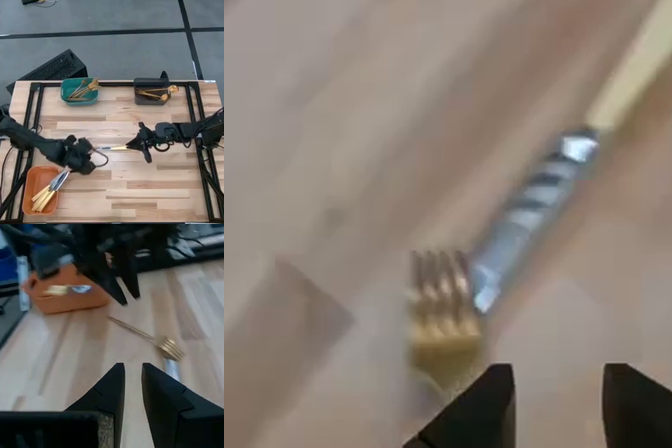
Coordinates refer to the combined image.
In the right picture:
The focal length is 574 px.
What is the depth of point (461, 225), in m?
0.220
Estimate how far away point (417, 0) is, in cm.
24.3
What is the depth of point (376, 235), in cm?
21.9
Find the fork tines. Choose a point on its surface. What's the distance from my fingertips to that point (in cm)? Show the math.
Where the fingertips would meet: pixel (559, 391), depth: about 11.0 cm
Fork tines: pixel (445, 313), depth: about 20.6 cm
Ahead = object depth - fingertip depth = 20.6 - 11.0 = 9.6 cm
Right of the fingertips: about -3.2 cm
Down from the fingertips: about -1.1 cm
Distance = sqrt(ahead^2 + right^2 + down^2) = sqrt(9.6^2 + (-3.2)^2 + (-1.1)^2) = 10.2 cm
